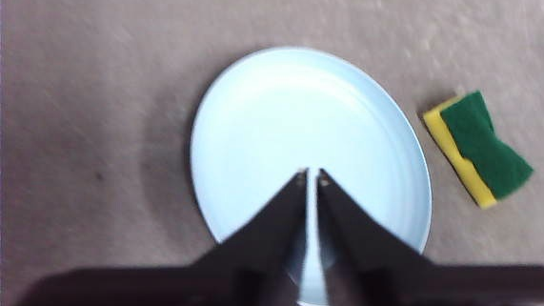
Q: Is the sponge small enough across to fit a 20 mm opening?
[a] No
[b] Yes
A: [a]
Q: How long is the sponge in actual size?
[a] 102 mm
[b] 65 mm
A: [a]
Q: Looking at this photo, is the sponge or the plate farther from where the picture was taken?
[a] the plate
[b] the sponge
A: [b]
